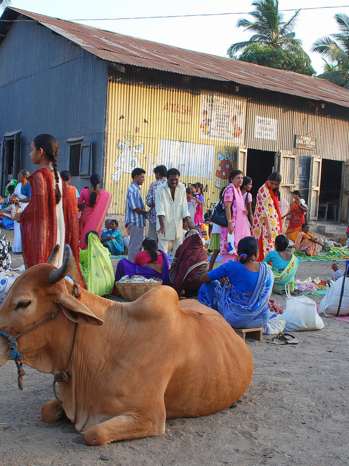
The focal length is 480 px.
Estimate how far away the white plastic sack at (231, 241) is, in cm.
803.9
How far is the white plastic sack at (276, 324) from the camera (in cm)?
529.7
